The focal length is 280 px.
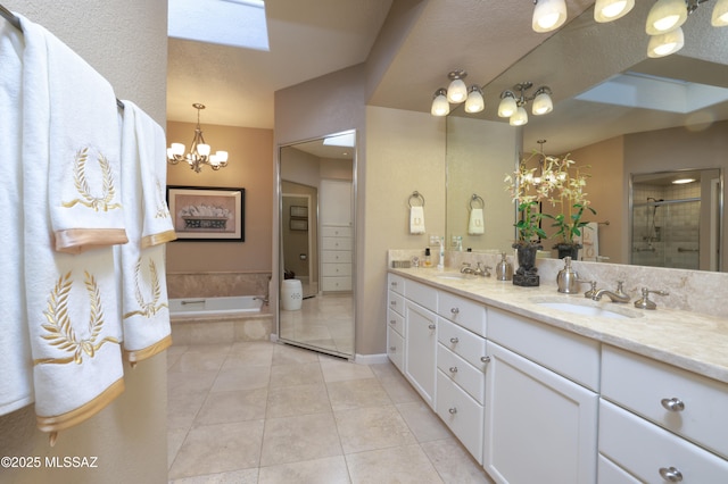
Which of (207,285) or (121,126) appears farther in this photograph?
(207,285)

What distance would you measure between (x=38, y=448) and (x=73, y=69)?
766 millimetres

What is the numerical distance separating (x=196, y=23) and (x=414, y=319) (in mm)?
2889

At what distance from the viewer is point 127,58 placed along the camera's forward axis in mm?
874

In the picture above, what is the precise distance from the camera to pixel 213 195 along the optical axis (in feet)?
12.8

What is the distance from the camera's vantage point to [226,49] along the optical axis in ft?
7.81

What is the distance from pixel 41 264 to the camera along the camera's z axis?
45 centimetres

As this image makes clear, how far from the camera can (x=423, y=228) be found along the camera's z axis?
2617 mm

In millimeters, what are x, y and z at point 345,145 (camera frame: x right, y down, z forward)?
(-178, -910, 2670)

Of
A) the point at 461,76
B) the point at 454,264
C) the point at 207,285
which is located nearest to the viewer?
the point at 461,76

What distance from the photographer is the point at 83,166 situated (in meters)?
0.55

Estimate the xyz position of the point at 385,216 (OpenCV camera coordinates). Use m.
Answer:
(0.19, -0.23, 2.58)

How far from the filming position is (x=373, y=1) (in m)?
1.91

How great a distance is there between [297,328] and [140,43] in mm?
2632

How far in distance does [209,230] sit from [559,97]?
4022 mm

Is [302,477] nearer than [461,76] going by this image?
Yes

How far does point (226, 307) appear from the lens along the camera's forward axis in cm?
379

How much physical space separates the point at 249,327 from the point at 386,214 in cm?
199

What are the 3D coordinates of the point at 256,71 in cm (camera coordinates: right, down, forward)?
(-102, -162, 268)

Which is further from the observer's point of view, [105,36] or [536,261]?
[536,261]

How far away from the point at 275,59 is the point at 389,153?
51.8 inches

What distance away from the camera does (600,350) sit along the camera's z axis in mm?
812

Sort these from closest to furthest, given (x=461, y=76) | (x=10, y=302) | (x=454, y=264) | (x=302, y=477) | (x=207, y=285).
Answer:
(x=10, y=302) < (x=302, y=477) < (x=461, y=76) < (x=454, y=264) < (x=207, y=285)
